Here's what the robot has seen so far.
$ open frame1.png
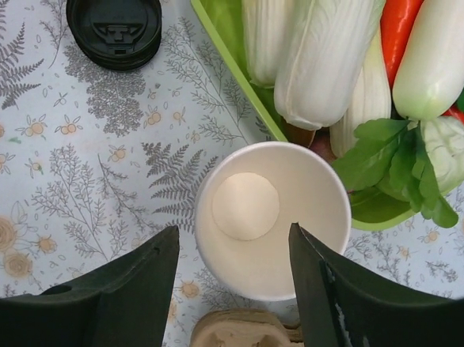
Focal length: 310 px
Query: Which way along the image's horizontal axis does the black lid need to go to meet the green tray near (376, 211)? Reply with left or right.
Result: Right
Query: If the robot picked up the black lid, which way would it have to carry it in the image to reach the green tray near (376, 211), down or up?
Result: Down
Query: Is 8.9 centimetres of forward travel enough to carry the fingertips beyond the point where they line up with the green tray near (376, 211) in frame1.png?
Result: No
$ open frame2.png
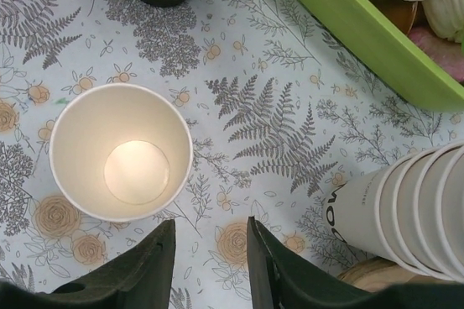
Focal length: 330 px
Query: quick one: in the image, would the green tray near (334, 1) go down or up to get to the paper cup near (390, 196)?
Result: Down
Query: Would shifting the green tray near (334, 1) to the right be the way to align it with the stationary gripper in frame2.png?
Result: No
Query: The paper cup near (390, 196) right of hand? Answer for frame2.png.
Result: Yes
